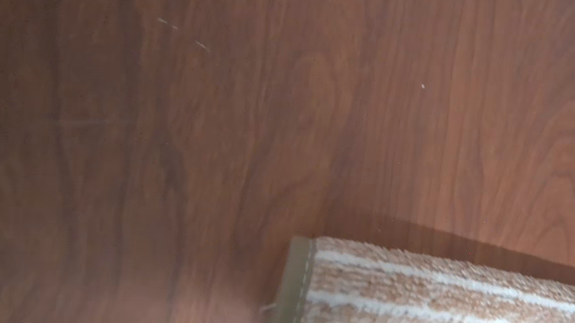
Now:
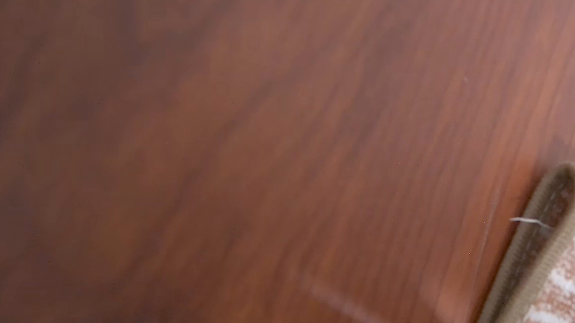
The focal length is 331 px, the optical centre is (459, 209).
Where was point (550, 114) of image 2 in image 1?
[468, 196]
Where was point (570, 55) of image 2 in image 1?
[472, 157]
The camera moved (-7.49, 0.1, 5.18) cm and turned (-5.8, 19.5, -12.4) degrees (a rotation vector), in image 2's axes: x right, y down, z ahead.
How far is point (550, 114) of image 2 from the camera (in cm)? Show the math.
In image 1: (468, 196)
Lens distortion: small
Without the rotation = (468, 196) rotated by (5.8, -19.5, 12.4) degrees = (359, 150)
Shift in x = 359 - 550 = -191 px
Pixels from centre = 359 - 459 = -100 px
Depth = (focal length * move right - pixels from centre * move ahead) / shift = (331 * (-7.49) - (-100) * 5.18) / (-191) = (-2479.19 - (-518)) / (-191) = -1961.19 / (-191) = 10.3 cm
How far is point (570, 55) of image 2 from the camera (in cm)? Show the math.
In image 1: (472, 157)
Lens distortion: small, but non-square pixels can throw off triangulation
Depth ≈ 10.2 cm
